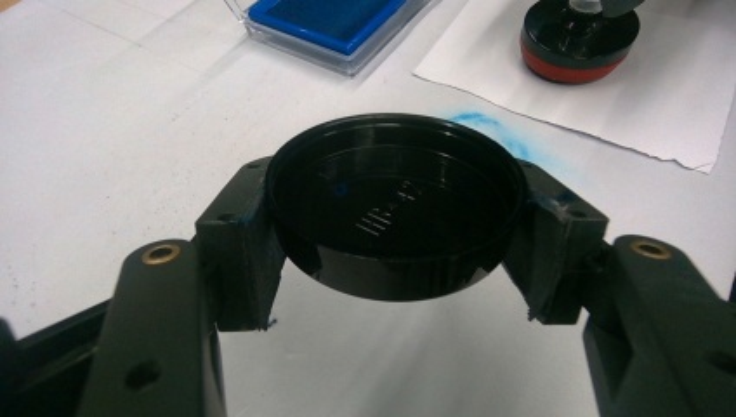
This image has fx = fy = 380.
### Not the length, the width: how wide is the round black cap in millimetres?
55 millimetres.

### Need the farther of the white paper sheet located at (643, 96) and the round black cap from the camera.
The white paper sheet.

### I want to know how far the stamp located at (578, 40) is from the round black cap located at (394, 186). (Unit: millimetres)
144 millimetres.

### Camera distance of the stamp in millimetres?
178 millimetres.

